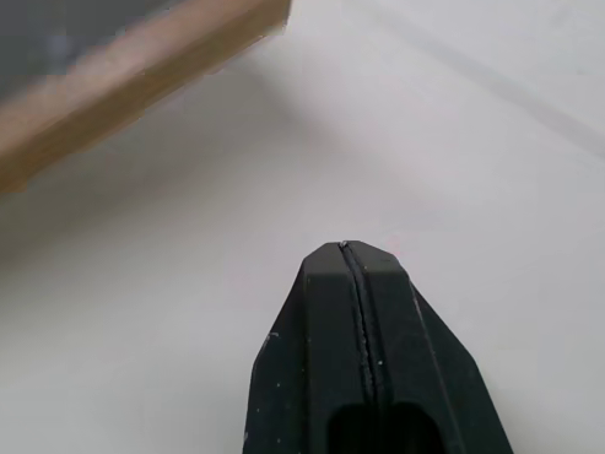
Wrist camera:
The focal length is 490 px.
Query: Does the surface at <320, 274> appear deeper in the image than the surface at <290, 134>? (yes/no)
Result: no
Query: What's the distance to the surface at <329, 339> from the camera position? No need to be exact. Reply in plain English.
Result: It's roughly 65 mm from the lens.
Query: From where this photo was taken, how far away is the surface at <417, 318>? No need to be exact. Reply in plain English.
Result: About 68 mm.
Query: Between the surface at <338, 350> and the surface at <112, 241>, which is at greater depth? Reply in plain English.
Result: The surface at <112, 241> is further away.
Query: Estimate the camera's range to the surface at <373, 314>. No need to be exact. Reply in plain English.
Result: It's 69 mm away.
